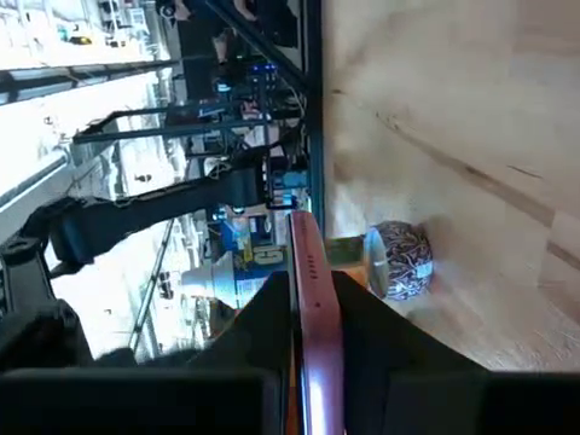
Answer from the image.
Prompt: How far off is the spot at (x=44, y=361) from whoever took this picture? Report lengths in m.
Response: 0.248 metres

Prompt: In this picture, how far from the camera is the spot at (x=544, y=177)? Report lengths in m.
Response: 0.187 metres

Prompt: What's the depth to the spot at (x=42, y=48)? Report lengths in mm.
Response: 3759 millimetres

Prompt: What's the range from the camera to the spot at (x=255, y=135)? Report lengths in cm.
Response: 227.4 centimetres

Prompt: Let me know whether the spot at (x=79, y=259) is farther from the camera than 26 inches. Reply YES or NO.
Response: NO

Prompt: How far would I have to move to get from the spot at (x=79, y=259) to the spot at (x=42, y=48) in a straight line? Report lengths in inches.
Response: 169.9 inches

